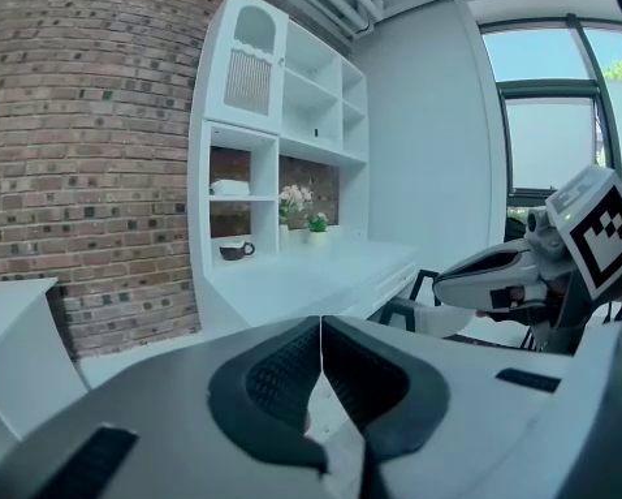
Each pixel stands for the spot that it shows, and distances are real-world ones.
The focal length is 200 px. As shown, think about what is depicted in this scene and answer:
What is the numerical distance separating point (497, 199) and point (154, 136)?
1824 millimetres

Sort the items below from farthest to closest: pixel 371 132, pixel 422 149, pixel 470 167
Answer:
pixel 371 132 → pixel 422 149 → pixel 470 167

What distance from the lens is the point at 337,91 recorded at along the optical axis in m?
0.873

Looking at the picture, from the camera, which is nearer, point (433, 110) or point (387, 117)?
point (433, 110)

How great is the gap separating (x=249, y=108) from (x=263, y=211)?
16.22 inches

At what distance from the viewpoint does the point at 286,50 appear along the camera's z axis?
2.442 feet

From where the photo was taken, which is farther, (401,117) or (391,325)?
(401,117)

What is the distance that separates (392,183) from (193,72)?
1.352 meters

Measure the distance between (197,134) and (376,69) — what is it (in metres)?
1.479

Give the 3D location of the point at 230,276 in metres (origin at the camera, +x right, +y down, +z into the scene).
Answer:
(-0.251, 0.089, 0.601)

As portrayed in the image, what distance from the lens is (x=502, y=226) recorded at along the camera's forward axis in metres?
0.895

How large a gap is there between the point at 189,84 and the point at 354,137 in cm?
100.1

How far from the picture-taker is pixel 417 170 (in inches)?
44.93

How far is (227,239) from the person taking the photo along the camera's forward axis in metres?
0.875

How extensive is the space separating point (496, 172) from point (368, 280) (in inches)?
43.33

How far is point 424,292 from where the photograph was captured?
1.057 metres

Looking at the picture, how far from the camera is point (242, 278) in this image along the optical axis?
0.601 metres

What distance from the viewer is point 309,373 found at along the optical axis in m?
0.100

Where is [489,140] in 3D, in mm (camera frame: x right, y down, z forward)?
(1099, -635, 818)

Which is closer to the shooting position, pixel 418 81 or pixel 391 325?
pixel 391 325

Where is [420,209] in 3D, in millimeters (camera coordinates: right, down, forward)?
(736, -257, 1182)

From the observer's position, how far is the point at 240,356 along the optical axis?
2.85 inches

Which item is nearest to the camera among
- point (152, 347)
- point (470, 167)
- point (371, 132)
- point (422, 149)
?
point (152, 347)
